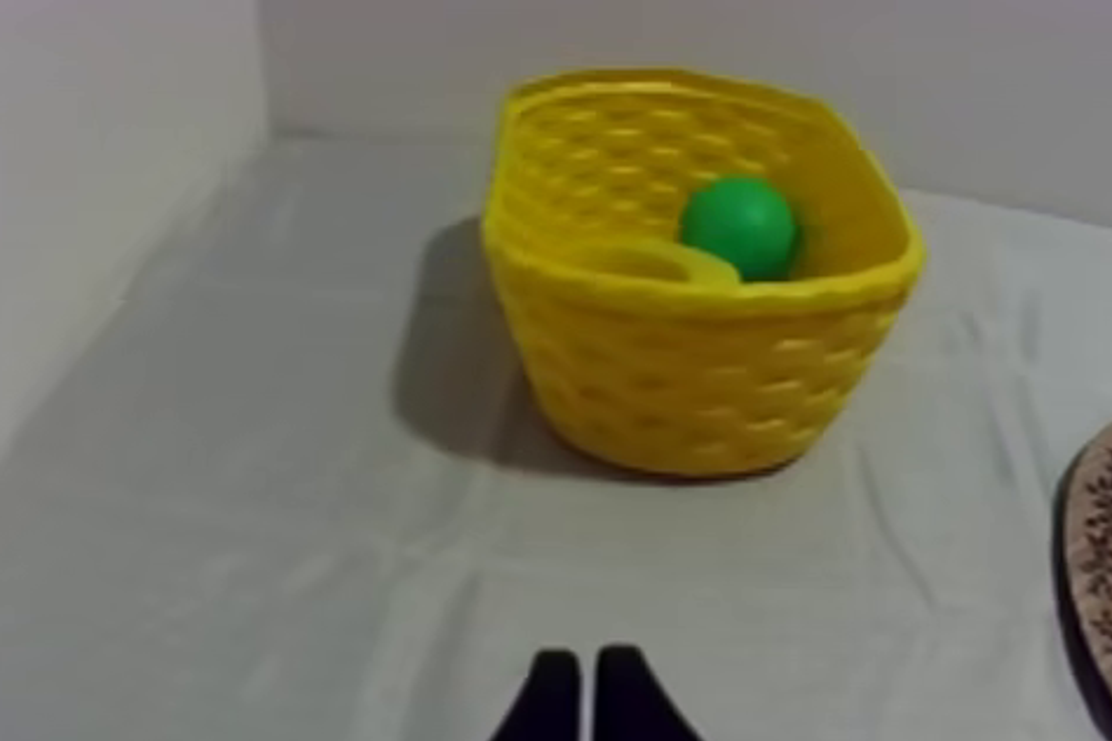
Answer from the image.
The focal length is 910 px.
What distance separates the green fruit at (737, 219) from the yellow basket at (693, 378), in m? 0.174m
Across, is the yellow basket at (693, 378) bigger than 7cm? yes
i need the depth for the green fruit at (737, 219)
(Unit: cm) 49.2cm
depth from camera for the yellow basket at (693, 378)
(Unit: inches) 14.1in
